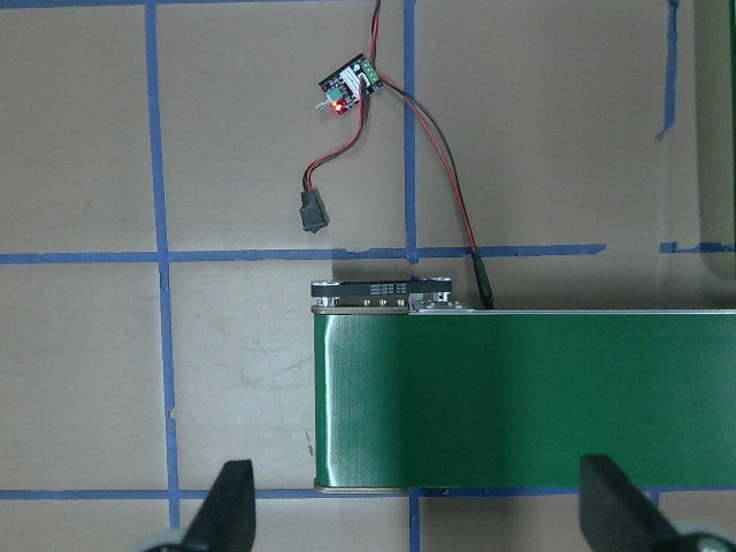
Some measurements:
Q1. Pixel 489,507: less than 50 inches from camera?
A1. yes

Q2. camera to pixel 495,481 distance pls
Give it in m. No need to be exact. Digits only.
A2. 0.45

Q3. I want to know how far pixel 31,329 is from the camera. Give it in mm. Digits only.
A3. 521

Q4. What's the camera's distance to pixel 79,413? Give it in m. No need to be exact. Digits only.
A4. 0.53

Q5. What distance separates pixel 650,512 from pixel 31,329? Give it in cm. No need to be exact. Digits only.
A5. 57

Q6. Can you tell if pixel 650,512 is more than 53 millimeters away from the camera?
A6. yes

